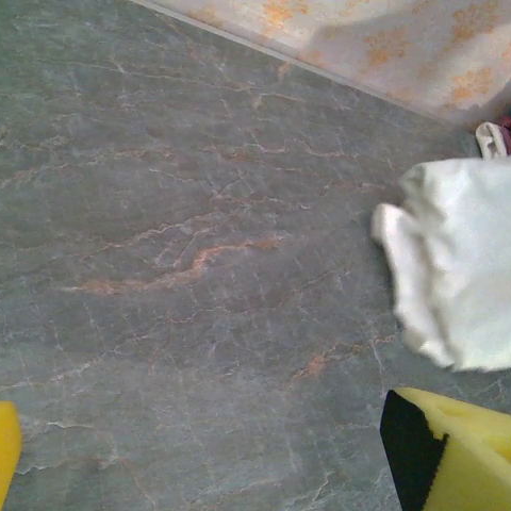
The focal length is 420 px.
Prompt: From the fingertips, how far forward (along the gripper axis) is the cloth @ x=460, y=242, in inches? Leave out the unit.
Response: 10.3

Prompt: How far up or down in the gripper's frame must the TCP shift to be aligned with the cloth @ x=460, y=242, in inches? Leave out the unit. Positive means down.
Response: 2.8

